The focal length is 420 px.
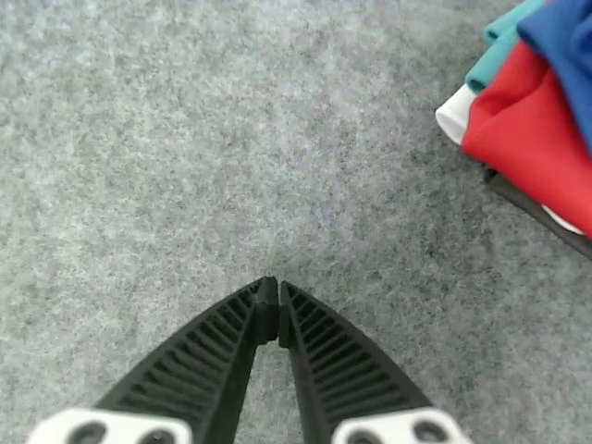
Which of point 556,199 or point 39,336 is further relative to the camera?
point 39,336

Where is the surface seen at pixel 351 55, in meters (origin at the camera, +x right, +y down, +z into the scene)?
(0.016, -0.058, 0.147)

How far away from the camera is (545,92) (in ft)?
0.32

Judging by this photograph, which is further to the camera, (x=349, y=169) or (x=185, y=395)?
(x=349, y=169)

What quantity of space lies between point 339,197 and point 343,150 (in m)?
0.02

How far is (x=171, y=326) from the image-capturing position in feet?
0.44

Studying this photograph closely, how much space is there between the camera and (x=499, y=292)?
0.14 m

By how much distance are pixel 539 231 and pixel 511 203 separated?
0.01 m

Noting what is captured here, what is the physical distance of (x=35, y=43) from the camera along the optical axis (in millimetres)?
142

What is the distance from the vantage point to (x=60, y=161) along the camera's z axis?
139 mm

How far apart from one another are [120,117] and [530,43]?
12.3 cm

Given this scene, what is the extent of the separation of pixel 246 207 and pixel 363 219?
0.04 metres

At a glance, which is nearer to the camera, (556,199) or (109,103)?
(556,199)

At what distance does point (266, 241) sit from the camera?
139 millimetres

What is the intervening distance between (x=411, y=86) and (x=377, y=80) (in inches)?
0.47

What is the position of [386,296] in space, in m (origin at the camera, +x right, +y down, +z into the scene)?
(0.027, 0.025, 0.139)

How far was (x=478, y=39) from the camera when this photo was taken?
0.489ft

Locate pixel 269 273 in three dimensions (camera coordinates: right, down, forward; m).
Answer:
(-0.012, 0.017, 0.138)

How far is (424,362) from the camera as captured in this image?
13.7 cm

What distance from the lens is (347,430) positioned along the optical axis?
6.9cm

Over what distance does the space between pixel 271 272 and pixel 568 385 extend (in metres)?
0.10
